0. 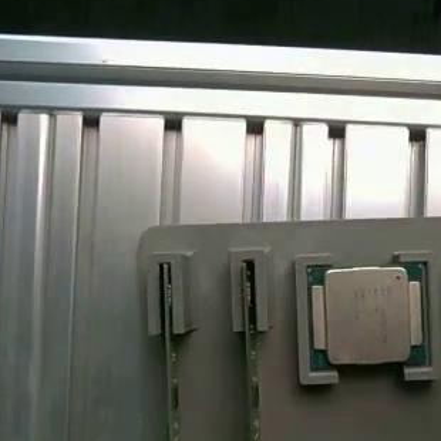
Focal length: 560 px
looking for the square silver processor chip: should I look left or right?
right

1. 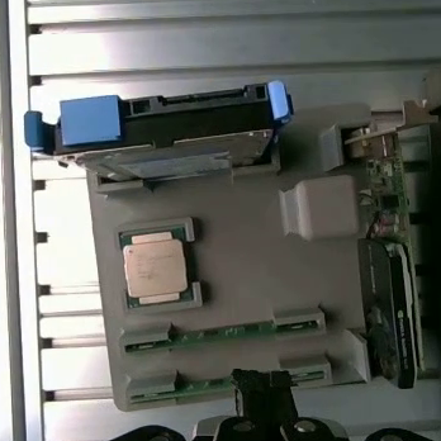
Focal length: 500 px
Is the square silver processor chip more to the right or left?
left

